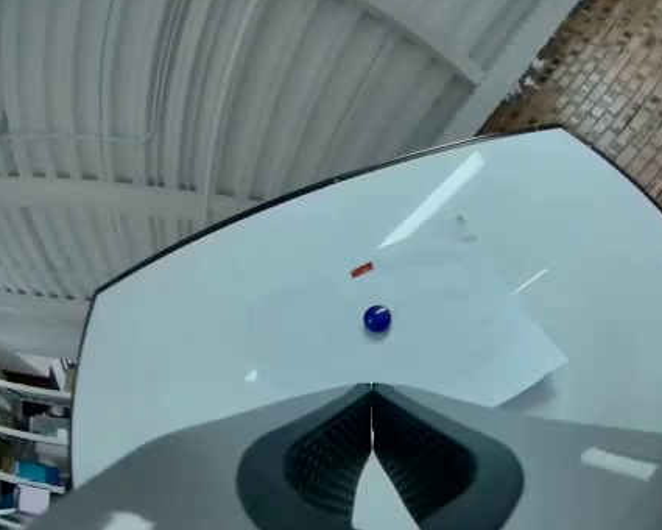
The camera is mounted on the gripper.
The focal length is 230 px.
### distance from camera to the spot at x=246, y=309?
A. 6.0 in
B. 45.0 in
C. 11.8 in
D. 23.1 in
C

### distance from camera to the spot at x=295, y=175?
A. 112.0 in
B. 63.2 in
B

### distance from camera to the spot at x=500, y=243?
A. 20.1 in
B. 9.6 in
B

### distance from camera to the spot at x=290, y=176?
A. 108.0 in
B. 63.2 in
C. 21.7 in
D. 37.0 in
B

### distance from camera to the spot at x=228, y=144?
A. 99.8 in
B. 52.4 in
B

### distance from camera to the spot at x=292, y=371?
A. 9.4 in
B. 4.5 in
A

